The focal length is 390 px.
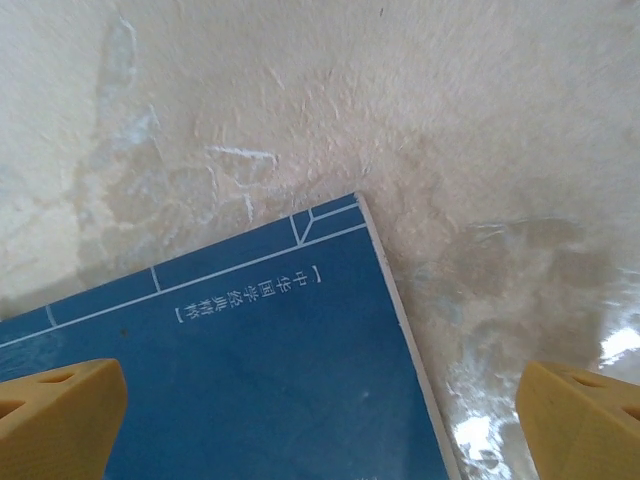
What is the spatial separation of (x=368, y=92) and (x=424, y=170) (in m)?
0.025

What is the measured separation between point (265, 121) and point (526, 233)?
0.076 metres

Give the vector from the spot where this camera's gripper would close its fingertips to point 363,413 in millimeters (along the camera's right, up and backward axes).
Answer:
(12, -13, -11)

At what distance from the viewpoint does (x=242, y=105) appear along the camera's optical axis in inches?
4.50

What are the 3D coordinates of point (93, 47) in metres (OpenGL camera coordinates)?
(-0.072, 0.061, -0.126)

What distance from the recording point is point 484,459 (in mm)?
109

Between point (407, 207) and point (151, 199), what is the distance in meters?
0.082

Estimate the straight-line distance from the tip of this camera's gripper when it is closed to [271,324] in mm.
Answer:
24

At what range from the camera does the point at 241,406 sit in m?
0.116

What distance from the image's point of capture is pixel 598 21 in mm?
87

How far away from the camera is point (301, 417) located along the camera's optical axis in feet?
0.362

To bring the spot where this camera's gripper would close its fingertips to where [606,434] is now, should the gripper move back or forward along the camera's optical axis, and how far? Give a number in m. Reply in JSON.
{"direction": "back", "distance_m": 0.028}

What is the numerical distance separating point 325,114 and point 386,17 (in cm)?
2.8

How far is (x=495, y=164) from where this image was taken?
97 millimetres

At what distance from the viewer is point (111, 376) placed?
9.0 cm

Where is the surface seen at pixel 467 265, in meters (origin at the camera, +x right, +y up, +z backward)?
(0.039, -0.007, -0.103)

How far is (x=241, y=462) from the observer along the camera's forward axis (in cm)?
11.9

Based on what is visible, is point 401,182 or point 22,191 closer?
point 401,182

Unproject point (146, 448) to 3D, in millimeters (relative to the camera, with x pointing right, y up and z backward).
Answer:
(-57, -70, -129)

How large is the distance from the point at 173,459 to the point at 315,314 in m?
0.072

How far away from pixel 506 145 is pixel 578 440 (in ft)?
0.213

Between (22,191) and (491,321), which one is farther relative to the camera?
(22,191)

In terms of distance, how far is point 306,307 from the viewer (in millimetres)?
107

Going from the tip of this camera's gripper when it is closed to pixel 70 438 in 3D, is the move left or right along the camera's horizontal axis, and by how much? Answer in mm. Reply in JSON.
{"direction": "left", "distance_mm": 49}
